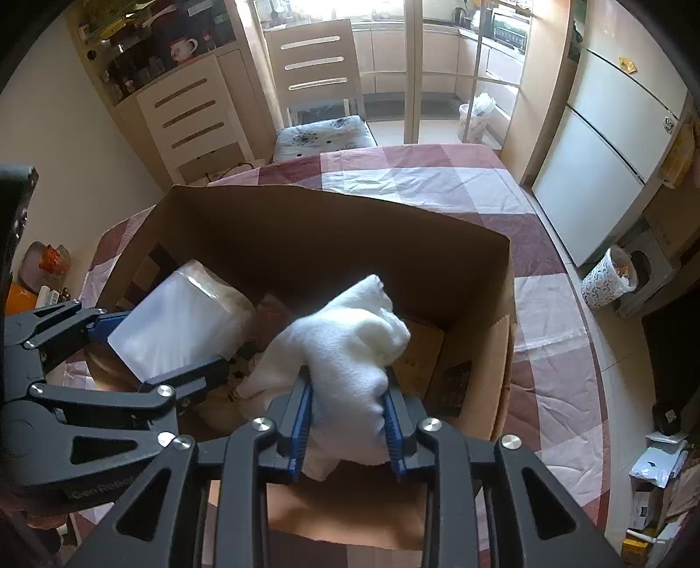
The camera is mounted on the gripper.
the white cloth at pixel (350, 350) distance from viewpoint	4 inches
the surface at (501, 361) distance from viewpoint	3 inches
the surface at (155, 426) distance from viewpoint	3 inches
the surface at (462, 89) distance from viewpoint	56 inches
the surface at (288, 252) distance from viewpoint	8 inches
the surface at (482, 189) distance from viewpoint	13 inches
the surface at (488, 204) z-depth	13 inches
